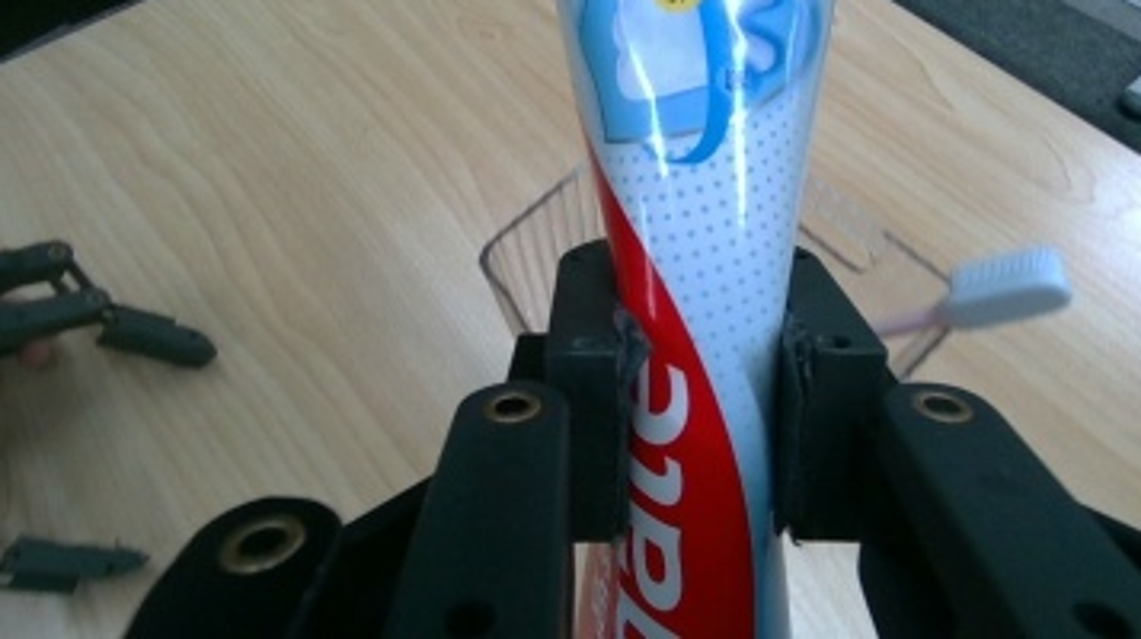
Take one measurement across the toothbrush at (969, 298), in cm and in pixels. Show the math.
Actual size ≈ 1.6 cm
Opposite edges: (962, 266), (977, 328)
Apparent size = sqrt((977 - 962)^2 + (328 - 266)^2) = 64 px
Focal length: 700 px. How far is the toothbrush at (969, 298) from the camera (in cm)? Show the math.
Distance = focal length * actual size / apparent size = 700 * 1.6 / 64 = 17.5 cm
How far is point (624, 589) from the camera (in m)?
0.085
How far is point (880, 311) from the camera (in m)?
0.210
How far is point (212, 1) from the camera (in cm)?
42.2
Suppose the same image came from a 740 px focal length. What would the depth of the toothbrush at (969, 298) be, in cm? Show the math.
Distance = focal length * actual size / apparent size = 740 * 1.6 / 64 = 18.5 cm
